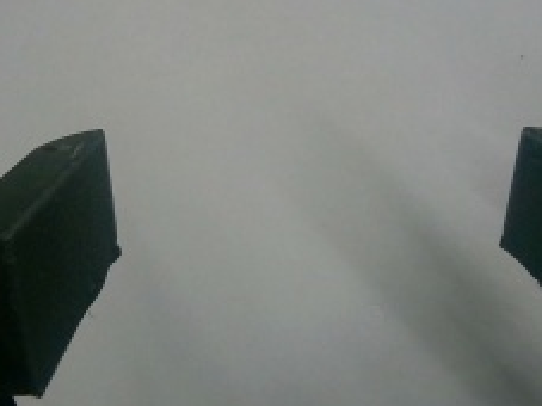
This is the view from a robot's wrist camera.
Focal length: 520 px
viewer distance to pixel 125,237: 177 mm.
pixel 304,268 camera range: 153 mm.
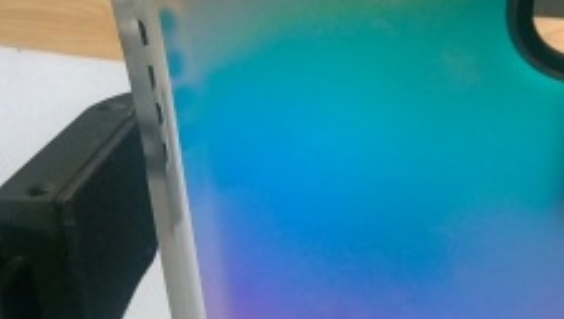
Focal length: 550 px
viewer distance to pixel 104,91: 413 mm.
pixel 18,159 camera range: 395 mm.
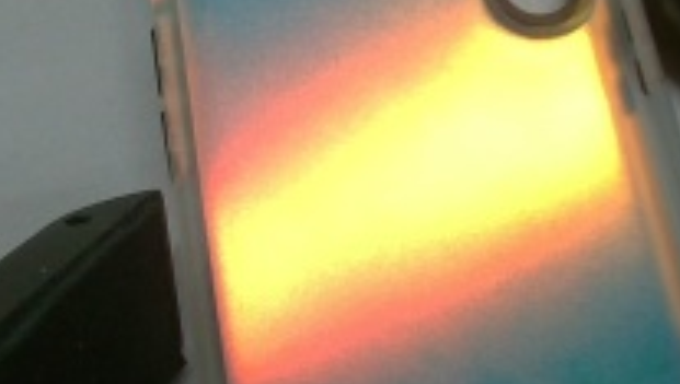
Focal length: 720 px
viewer distance to pixel 632,60: 114 mm.
pixel 609,129 camera range: 111 mm.
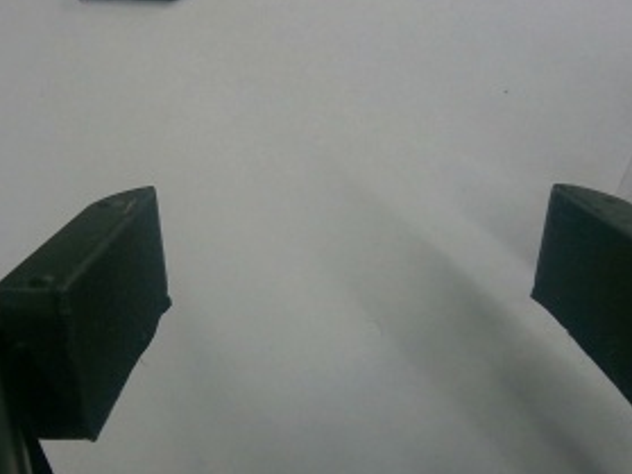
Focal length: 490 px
viewer distance to pixel 438,316: 138 mm.
pixel 1,166 camera range: 221 mm.
